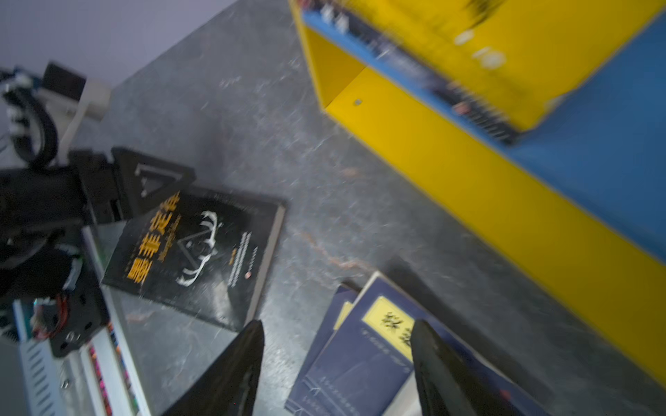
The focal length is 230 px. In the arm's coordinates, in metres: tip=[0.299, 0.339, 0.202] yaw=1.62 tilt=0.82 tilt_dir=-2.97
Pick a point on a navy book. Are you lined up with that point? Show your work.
Navy book: pixel (299, 400)
Where the gripper would land if it went straight down: (353, 308)
Gap right in the picture ≈ -0.059 m
Gap up in the picture ≈ -0.083 m
Picture right, in the arm's axes = (cos(yaw), sin(yaw)) = (cos(1.62), sin(1.62)) = (-0.049, 0.999)
Picture up, in the arm's axes = (-sin(yaw), cos(yaw)) = (-0.999, -0.049)
Move = gap right * picture right + gap up * picture up = -0.059 * (-0.049, 0.999) + (-0.083) * (-0.999, -0.049) = (0.086, -0.055) m
New position = tip + move = (0.299, 0.339) + (0.086, -0.055) = (0.385, 0.284) m
Length of the move = sqrt(0.086^2 + (-0.055)^2) = 0.102 m
Lined up (within 0.02 m)? 0.102 >= 0.02, so no
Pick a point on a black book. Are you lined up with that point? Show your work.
Black book: pixel (190, 259)
Where the gripper would land if it went straight down: (353, 308)
Gap right in the picture ≈ -0.208 m
Gap up in the picture ≈ 0.051 m
Picture right, in the arm's axes = (cos(yaw), sin(yaw)) = (cos(1.62), sin(1.62)) = (-0.049, 0.999)
Picture up, in the arm's axes = (-sin(yaw), cos(yaw)) = (-0.999, -0.049)
Move = gap right * picture right + gap up * picture up = -0.208 * (-0.049, 0.999) + 0.051 * (-0.999, -0.049) = (-0.041, -0.210) m
New position = tip + move = (0.299, 0.339) + (-0.041, -0.210) = (0.258, 0.129) m
Length of the move = sqrt((-0.041)^2 + (-0.210)^2) = 0.214 m
Lined up (within 0.02 m)? 0.214 >= 0.02, so no
